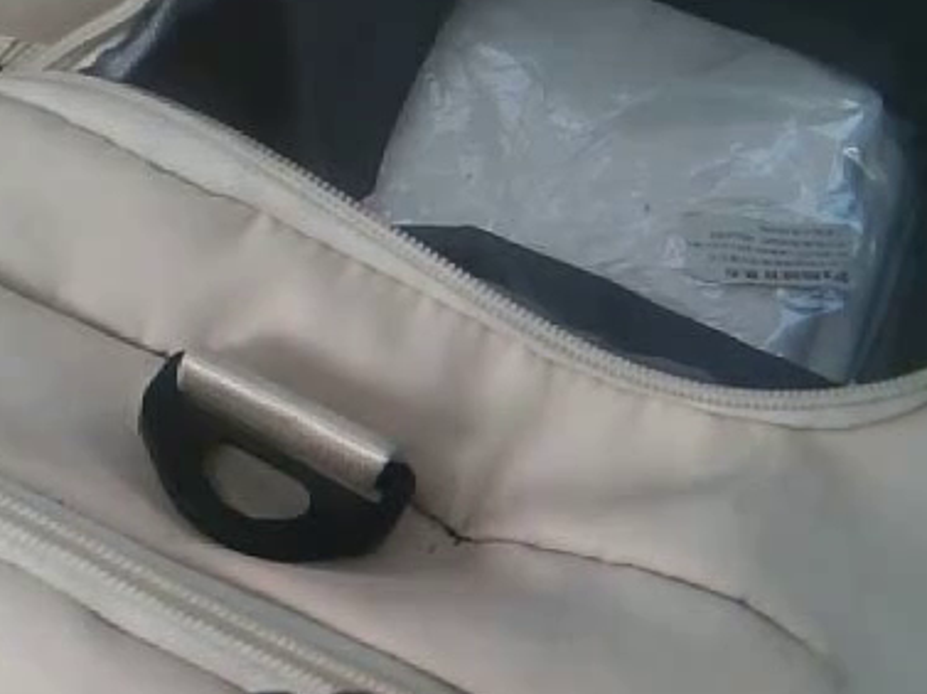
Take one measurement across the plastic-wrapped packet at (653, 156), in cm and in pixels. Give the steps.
Physical size: about 16.9 cm
Endpoints: (421, 73), (891, 242)
Size in pixels = sqrt((891 - 421)^2 + (242 - 73)^2) = 499 px
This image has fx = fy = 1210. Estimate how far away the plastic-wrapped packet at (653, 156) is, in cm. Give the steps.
Distance from the camera = focal length * physical size / size in pixels = 1210 * 16.9 / 499 = 41.0 cm
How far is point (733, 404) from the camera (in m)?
0.205
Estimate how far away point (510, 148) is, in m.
0.431
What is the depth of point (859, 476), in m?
0.204
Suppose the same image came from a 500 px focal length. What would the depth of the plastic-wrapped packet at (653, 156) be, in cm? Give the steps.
Distance from the camera = focal length * physical size / size in pixels = 500 * 16.9 / 499 = 16.9 cm
